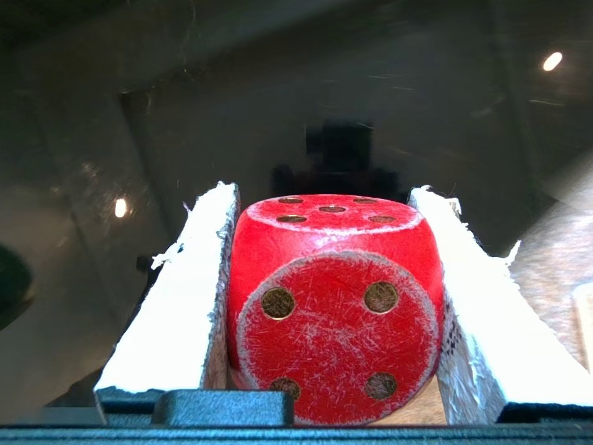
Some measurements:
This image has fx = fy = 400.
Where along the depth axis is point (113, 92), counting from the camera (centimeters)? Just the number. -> 21.1
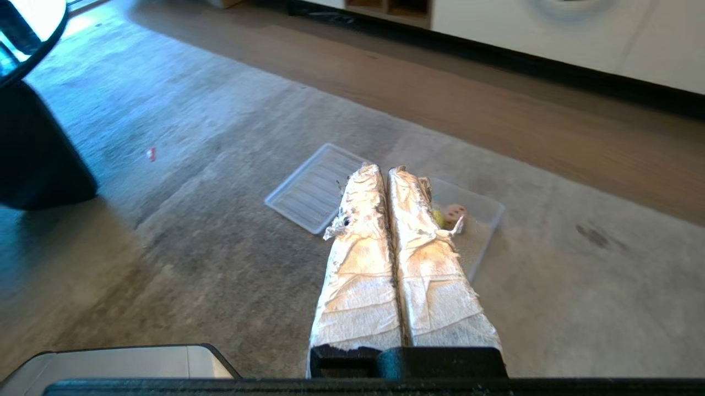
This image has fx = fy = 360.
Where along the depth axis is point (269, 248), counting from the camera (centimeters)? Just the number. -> 86.9
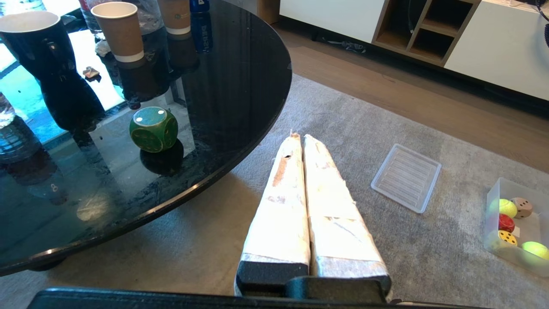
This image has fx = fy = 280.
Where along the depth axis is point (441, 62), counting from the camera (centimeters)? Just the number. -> 137.3
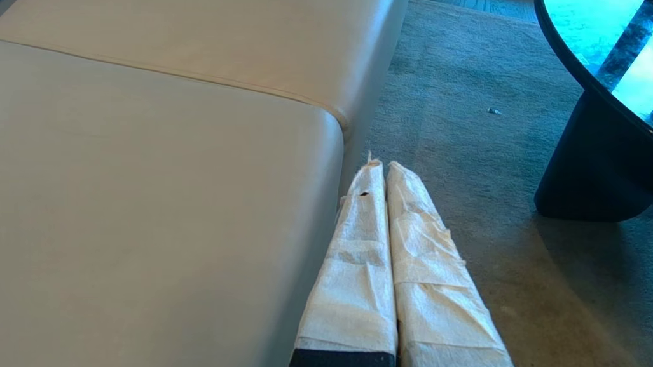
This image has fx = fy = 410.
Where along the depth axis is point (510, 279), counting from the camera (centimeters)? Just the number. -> 83.5
